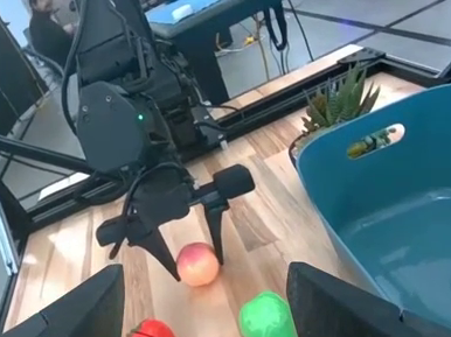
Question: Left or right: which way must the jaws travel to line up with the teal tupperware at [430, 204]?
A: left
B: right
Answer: B

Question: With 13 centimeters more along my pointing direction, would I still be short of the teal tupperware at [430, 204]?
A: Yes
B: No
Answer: A

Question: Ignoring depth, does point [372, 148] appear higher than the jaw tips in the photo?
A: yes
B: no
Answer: A

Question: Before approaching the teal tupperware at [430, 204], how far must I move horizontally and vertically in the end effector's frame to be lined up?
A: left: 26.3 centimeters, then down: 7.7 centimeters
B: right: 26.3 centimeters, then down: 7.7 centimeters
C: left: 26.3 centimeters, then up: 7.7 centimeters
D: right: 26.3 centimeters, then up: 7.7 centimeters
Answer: B

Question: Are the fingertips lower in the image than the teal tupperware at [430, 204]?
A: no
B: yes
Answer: B

